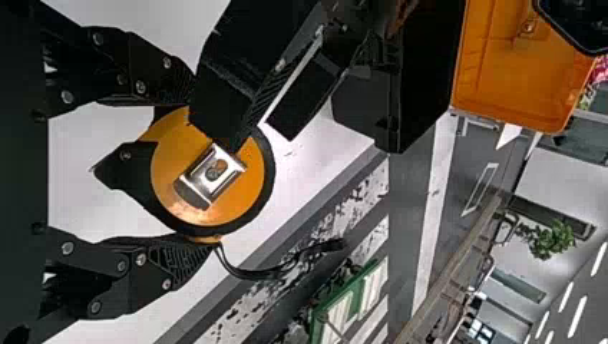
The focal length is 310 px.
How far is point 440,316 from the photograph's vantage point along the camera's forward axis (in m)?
7.823

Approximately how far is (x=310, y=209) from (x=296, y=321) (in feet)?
3.475

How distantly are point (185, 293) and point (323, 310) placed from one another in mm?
2003

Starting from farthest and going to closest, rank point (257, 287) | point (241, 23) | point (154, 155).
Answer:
point (257, 287), point (154, 155), point (241, 23)

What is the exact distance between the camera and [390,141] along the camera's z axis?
1.610 feet

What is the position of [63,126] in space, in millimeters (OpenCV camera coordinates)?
(-230, -41, 289)

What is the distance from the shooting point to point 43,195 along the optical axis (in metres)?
0.094

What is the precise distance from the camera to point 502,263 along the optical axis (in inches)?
403.01

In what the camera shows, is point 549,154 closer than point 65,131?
No

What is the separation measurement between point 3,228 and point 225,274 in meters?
0.475

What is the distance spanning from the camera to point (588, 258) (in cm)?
858.7

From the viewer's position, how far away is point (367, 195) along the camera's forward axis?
2570 millimetres

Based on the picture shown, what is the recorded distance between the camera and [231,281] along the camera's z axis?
175.3 centimetres

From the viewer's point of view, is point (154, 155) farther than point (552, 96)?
No

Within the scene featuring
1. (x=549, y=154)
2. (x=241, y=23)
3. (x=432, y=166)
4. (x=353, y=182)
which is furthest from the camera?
(x=549, y=154)

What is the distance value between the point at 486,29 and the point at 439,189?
379.1cm

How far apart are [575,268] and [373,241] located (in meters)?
9.356

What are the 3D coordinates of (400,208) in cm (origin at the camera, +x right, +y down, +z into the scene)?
(96.2, 39.7, 325.9)

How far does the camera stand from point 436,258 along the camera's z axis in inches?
221.03

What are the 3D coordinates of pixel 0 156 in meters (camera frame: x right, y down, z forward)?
(-0.089, -0.004, 0.089)

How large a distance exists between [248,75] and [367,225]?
2.793 metres

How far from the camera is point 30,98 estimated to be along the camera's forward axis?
0.302 ft

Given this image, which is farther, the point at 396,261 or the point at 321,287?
the point at 396,261
